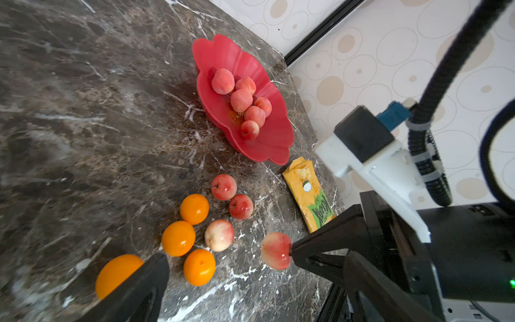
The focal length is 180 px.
- How much farther forward along the gripper's axis is the yellow-green snack bag @ column 309, row 195 than the fingertips? Answer in a sentence.
- The axial distance from the jaws to the yellow-green snack bag @ column 309, row 195 is 11.2 inches.
- How much farther forward along the gripper's axis is the red fruit bowl @ column 211, row 47 than the fingertips? Answer in a sentence.
- The axial distance from the jaws to the red fruit bowl @ column 211, row 47 is 11.8 inches.
- What would it take, sideways and vertically, for the arm to point at the red fruit bowl @ column 211, row 47? Answer in a sentence.
- To face the red fruit bowl @ column 211, row 47 head-on, the hand should translate 3.0 inches to the left and 4.4 inches up.
